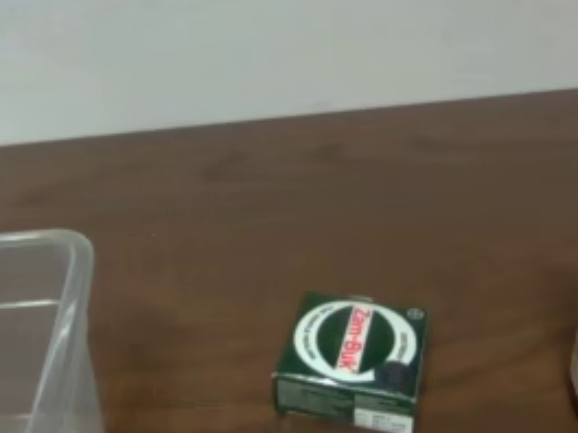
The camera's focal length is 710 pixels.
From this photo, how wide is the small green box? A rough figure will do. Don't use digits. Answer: Six centimetres
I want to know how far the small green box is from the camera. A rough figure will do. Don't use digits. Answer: Thirty-two centimetres
